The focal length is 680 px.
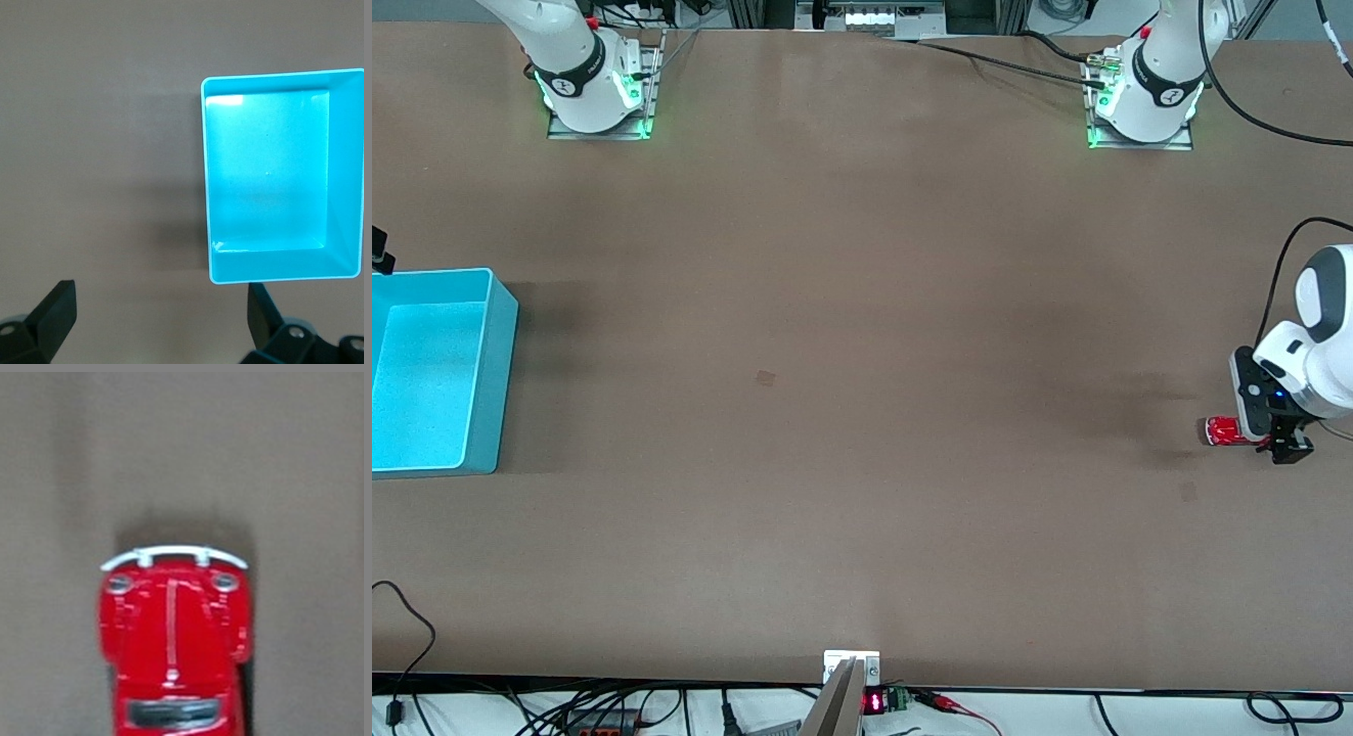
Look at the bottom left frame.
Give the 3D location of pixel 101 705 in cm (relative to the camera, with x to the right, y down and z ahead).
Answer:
(-2.6, 4.9, 22.4)

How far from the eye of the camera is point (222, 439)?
203 mm

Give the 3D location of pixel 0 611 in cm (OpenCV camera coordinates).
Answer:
(-5.7, 1.8, 21.9)

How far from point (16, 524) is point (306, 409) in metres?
0.10

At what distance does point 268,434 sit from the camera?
0.662ft

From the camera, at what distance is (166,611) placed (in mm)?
197

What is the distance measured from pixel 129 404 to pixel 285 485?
53 mm

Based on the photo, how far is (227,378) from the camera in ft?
0.65

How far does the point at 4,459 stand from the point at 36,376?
0.03 m

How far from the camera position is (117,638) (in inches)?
8.01

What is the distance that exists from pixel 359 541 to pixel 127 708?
85 mm

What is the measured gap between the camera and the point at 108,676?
0.22 m

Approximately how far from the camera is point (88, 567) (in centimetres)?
21.4

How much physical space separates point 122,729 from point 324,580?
0.248 feet

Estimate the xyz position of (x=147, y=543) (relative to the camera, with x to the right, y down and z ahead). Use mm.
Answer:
(-11, -3, 212)

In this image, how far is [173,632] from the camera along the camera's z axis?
0.647 ft

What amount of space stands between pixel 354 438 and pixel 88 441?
80mm

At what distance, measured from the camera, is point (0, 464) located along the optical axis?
0.21 m
